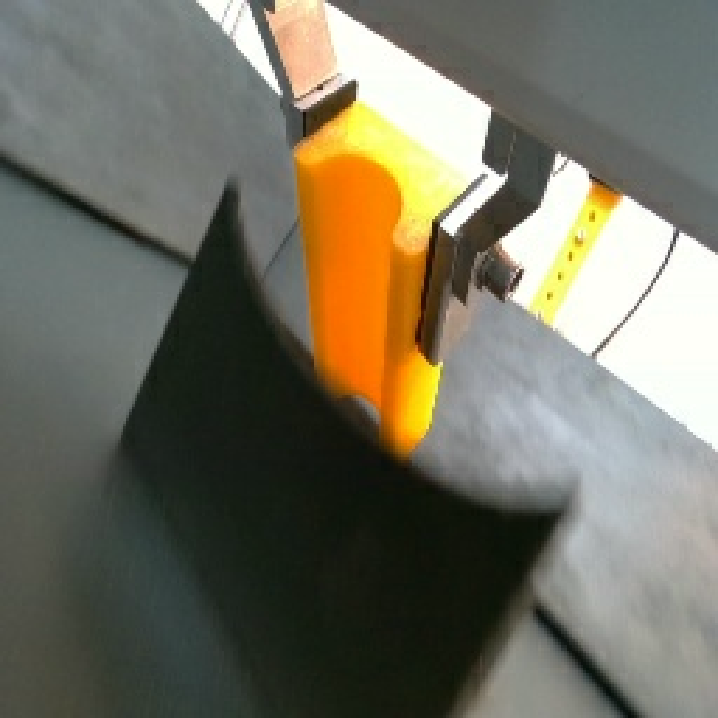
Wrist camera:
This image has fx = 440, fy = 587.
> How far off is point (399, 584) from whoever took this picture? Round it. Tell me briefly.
Roughly 4 inches.
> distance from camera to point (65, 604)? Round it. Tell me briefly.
4 inches.
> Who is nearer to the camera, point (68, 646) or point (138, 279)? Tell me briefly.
point (68, 646)
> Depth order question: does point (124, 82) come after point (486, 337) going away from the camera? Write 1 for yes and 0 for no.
0
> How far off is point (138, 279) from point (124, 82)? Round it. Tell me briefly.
Close to 6 inches.
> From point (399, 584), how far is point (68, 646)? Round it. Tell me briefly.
Looks like 3 inches.
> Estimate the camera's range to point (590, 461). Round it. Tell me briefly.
About 13 inches.
